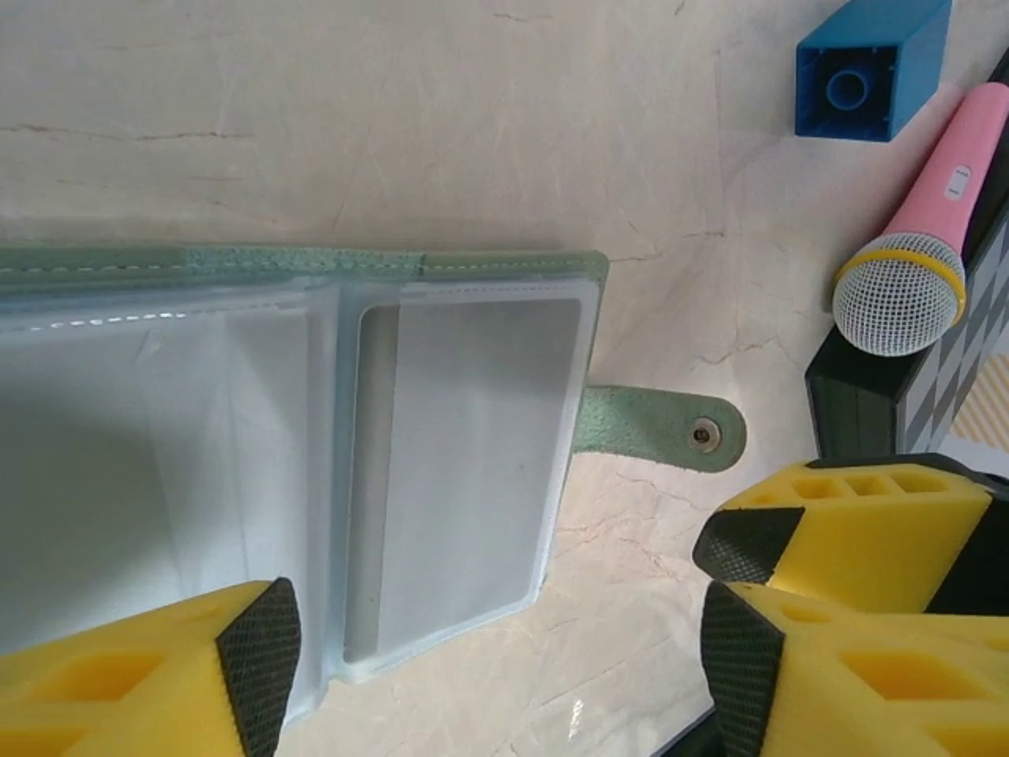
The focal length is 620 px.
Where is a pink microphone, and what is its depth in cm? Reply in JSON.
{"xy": [902, 287], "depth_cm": 26.4}
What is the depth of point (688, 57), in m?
0.167
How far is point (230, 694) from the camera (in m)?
0.071
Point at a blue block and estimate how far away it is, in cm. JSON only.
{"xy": [871, 63], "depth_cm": 19.3}
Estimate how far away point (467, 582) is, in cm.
16.0
